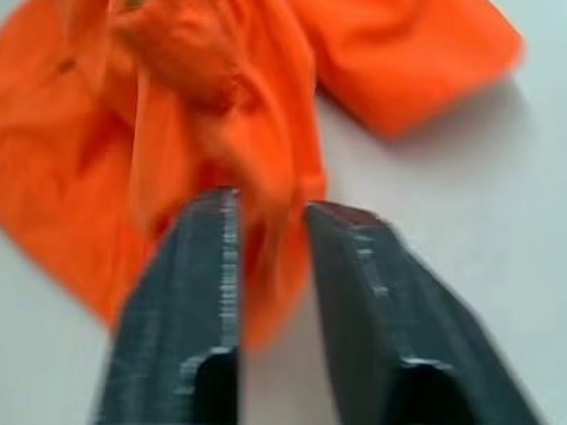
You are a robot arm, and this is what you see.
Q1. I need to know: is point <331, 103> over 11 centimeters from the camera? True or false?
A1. true

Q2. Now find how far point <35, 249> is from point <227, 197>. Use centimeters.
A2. about 16.8 centimeters

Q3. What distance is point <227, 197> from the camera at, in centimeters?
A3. about 8.7 centimeters

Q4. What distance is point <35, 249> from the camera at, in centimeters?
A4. about 22.5 centimeters

